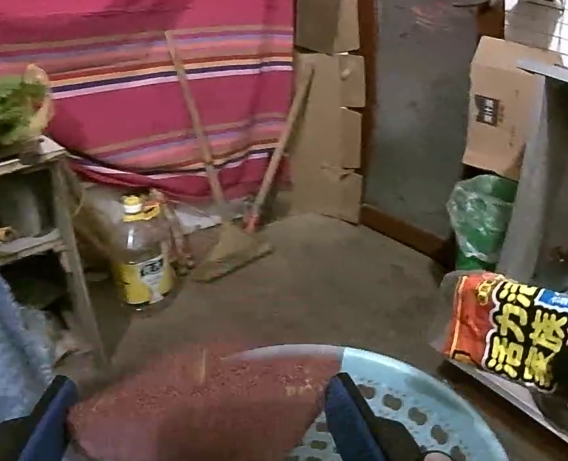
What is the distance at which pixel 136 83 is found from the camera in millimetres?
1153

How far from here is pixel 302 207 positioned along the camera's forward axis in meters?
1.77

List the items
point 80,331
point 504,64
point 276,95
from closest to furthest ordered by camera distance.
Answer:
point 80,331 < point 504,64 < point 276,95

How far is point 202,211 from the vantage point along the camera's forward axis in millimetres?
1414

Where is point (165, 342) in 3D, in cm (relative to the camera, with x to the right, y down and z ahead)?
(-30.6, 29.3, 100.5)

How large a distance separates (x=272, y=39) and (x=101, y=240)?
0.94 meters

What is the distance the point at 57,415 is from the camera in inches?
3.17

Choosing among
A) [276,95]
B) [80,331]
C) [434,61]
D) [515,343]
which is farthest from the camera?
[276,95]

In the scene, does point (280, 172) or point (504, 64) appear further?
point (280, 172)

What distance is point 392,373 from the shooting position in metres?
0.28

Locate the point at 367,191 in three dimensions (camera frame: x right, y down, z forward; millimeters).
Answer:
(346, -162, 1662)

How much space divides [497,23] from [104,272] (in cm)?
146.0

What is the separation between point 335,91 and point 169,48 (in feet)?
2.27

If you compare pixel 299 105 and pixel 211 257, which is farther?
pixel 299 105

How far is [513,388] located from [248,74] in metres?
1.26

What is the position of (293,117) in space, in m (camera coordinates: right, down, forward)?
(0.048, -0.446, 1.576)

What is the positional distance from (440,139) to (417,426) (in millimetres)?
1269

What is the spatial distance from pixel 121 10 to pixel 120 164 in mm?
491

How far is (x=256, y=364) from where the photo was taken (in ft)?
0.37

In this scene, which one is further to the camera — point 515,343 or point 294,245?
point 294,245

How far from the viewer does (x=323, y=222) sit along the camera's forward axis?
172.3 cm

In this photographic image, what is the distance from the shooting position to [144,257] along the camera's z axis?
1049 mm

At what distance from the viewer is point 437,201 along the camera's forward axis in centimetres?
144.3
